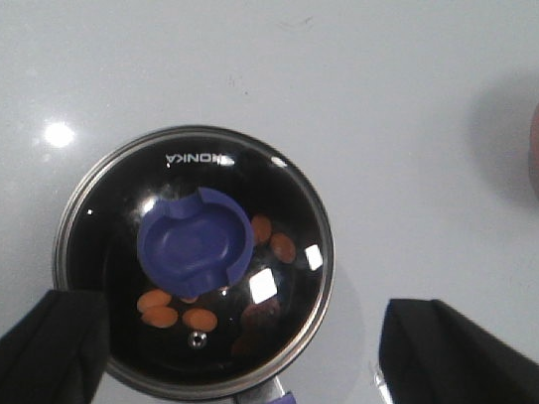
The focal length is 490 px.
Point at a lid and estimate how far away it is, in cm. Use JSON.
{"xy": [199, 228], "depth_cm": 26.1}
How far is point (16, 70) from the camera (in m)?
0.419
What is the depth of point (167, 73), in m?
0.426
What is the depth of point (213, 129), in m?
0.323
